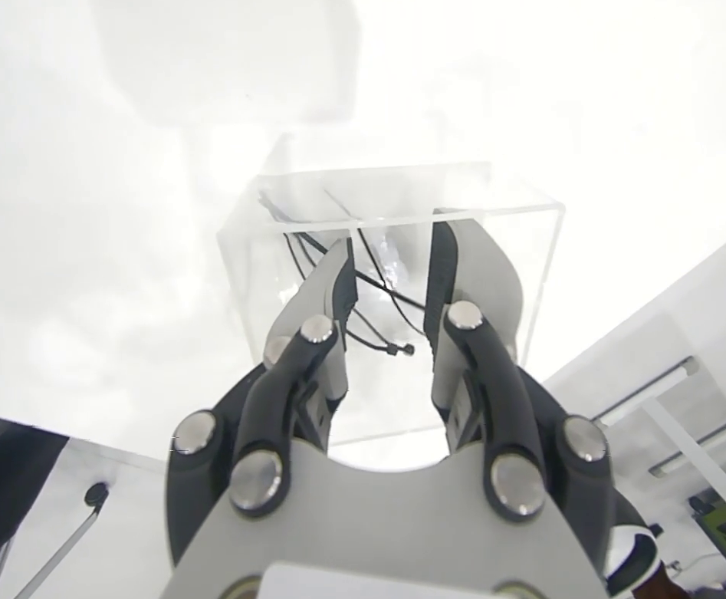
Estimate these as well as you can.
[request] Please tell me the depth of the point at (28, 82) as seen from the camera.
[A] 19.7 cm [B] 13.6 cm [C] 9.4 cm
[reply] C
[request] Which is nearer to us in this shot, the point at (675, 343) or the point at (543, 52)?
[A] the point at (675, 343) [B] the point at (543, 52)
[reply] B
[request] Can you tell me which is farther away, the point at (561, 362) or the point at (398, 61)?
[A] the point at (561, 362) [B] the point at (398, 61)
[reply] A
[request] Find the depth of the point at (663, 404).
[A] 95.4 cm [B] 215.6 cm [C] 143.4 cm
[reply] C
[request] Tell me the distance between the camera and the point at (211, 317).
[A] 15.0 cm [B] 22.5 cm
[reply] A
